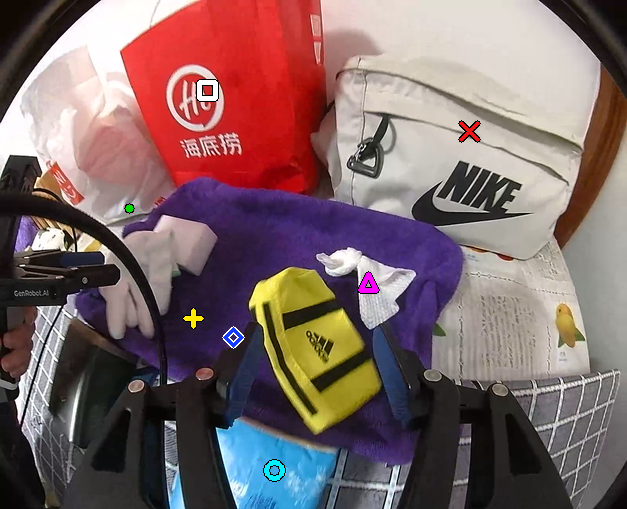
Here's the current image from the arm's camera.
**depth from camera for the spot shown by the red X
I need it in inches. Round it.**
7 inches

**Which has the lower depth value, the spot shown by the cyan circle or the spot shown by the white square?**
The spot shown by the cyan circle

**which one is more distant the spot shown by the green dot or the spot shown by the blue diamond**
The spot shown by the green dot

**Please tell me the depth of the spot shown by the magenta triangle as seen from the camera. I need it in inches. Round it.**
8 inches

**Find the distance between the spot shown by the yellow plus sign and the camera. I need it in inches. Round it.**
8 inches

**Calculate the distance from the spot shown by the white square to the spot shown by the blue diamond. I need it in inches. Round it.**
10 inches

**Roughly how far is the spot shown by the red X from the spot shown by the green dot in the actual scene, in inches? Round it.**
18 inches

